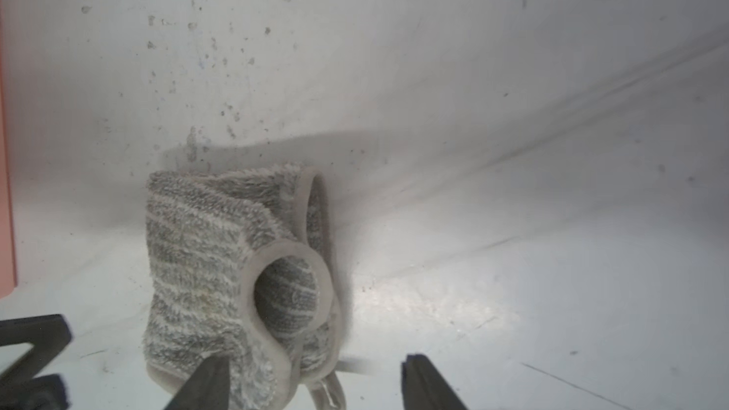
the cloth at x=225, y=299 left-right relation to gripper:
Left
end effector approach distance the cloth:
5.4 centimetres
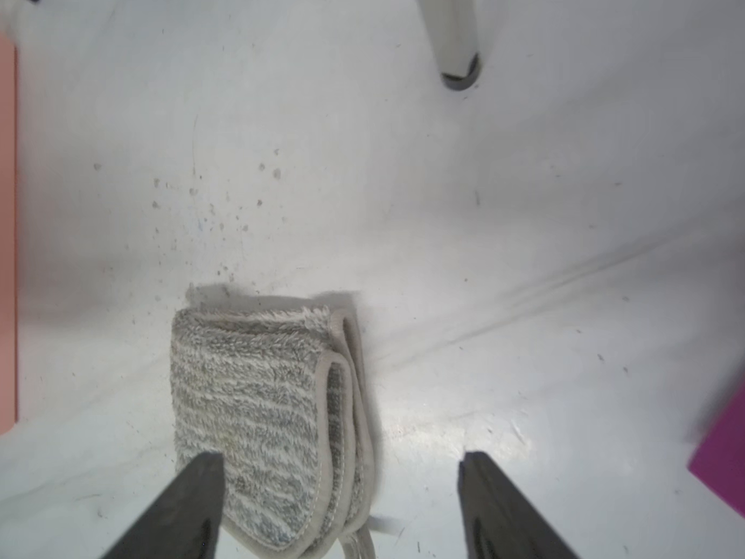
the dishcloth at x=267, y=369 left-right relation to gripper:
Left
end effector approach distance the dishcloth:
8.0 centimetres
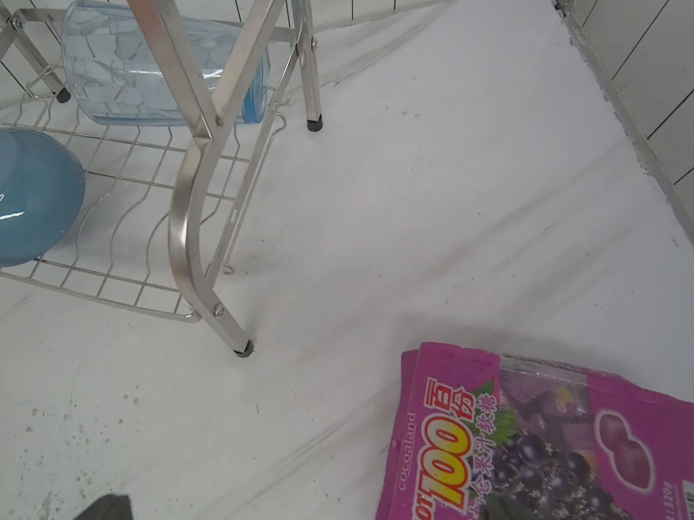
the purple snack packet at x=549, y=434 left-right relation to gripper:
Right
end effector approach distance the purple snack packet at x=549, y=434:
9.1 centimetres
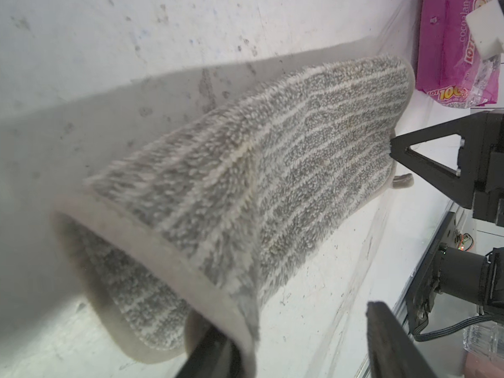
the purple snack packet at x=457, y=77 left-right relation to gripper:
Right
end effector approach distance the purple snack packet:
23.0 centimetres
